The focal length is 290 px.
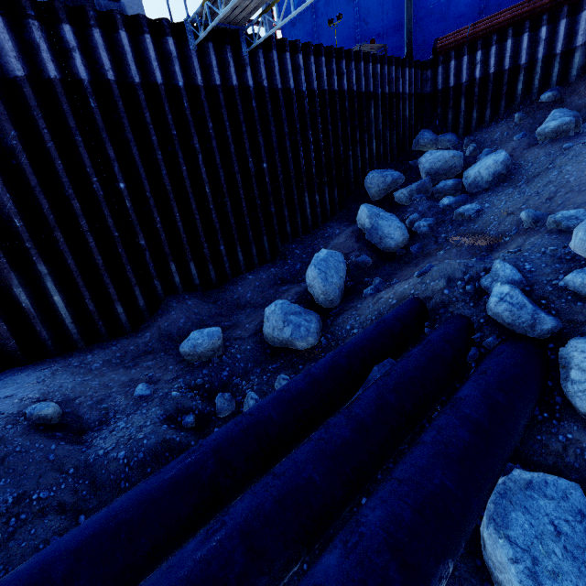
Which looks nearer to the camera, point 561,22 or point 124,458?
point 124,458

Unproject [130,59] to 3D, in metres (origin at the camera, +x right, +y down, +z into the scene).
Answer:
(-3.48, -5.01, 6.27)

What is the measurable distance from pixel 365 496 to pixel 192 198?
734 centimetres

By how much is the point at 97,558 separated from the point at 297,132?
10208 millimetres

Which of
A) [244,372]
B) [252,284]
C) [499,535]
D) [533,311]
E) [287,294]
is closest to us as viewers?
[499,535]

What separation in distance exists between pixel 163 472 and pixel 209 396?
9.26ft

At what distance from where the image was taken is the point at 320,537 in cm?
244

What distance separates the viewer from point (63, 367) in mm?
5973

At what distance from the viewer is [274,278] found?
8.78 m

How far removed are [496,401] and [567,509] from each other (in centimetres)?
93

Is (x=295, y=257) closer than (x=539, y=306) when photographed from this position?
No

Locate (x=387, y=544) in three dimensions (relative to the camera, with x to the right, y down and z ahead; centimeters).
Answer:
(65, 173, 202)

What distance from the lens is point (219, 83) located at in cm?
753

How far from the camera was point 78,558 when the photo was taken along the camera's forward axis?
2258 mm

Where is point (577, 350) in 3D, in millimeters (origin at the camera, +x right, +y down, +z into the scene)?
(3269, 658, 3369)

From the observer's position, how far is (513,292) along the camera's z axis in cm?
404

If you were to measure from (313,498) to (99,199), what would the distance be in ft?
23.0

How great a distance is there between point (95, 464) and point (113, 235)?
470cm

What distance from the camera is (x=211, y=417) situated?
5.13m

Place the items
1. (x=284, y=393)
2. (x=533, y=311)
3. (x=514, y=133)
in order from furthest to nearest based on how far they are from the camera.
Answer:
(x=514, y=133) > (x=533, y=311) > (x=284, y=393)

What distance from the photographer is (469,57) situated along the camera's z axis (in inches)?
467

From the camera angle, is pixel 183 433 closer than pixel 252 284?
Yes

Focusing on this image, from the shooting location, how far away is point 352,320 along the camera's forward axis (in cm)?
630
